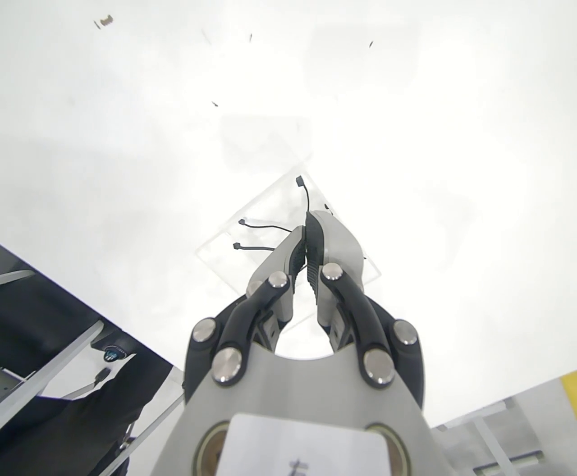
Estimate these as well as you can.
I'd like the distance from the camera to the surface at <182, 179>. Use cm.
=> 15.8 cm.
I'd like the distance from the camera to the surface at <483, 48>. Use cm.
=> 12.7 cm.
I'd like the distance from the camera to the surface at <440, 243>. Use cm.
=> 17.5 cm.
I'd like the distance from the camera to the surface at <278, 287>. Use cm.
=> 8.2 cm.
I'd like the distance from the camera to the surface at <160, 93>. Use cm.
=> 13.8 cm.
I'd like the distance from the camera to the surface at <131, 133>. Use cm.
=> 14.7 cm.
Is the surface at <286, 208> in excess of 20 cm from the lens? Yes or no?
=> No.
What is the true 3D distance from the surface at <131, 133> to the surface at <160, 93> in cm?
=> 3.7 cm.
